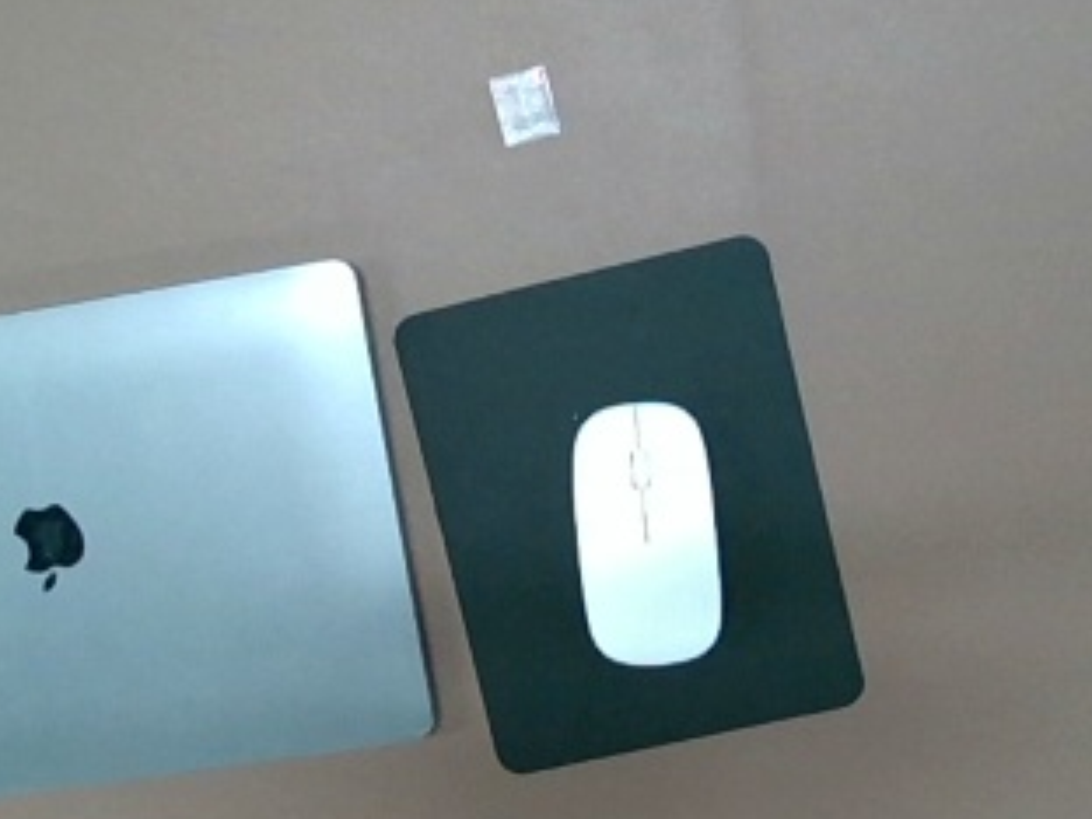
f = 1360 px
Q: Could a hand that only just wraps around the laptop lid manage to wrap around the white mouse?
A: yes
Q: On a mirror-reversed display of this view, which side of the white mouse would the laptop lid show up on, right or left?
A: right
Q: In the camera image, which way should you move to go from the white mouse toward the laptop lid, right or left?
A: left
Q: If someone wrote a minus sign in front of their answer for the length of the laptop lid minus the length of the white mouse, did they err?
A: yes
